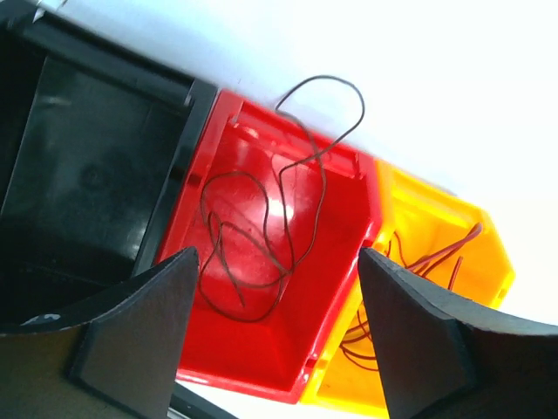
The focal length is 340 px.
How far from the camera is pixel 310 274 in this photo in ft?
0.87

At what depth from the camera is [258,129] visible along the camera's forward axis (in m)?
0.22

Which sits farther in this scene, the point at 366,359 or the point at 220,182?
the point at 366,359

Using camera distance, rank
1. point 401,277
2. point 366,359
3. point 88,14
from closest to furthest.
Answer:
point 401,277 < point 88,14 < point 366,359

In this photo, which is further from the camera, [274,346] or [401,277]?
[274,346]

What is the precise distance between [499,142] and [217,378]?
30.5cm

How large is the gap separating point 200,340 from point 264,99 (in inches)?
7.26

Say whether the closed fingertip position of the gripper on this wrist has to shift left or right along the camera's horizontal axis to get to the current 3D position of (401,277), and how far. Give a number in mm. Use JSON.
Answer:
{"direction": "right", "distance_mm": 39}

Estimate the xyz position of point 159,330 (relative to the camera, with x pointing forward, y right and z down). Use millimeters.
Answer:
(106, -37, 35)

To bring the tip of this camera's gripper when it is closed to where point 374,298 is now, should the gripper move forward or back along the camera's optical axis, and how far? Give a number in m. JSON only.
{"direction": "back", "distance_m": 0.020}

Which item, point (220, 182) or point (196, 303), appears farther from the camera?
point (196, 303)

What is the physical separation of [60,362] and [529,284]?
0.42m

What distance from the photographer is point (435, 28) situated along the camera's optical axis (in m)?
0.27

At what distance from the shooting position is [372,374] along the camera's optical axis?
298 mm

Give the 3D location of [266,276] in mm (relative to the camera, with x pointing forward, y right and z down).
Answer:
(294, -11, 51)

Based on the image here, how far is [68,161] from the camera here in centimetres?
24.3

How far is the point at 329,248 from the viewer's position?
0.25 meters

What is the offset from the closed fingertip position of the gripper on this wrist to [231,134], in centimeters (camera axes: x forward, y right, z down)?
(8.2, -3.1, -7.2)

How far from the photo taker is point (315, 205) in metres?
0.28

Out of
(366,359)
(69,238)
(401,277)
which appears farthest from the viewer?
(366,359)

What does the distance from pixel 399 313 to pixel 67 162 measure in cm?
24.4

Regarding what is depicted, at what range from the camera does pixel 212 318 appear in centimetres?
28.3

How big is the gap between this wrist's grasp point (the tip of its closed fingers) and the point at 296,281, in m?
0.14

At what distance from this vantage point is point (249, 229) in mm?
281

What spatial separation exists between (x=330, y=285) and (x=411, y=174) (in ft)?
0.43

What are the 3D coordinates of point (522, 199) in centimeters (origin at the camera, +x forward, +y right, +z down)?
(32.5, 23.4, -1.7)

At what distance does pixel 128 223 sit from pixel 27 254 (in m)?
0.08
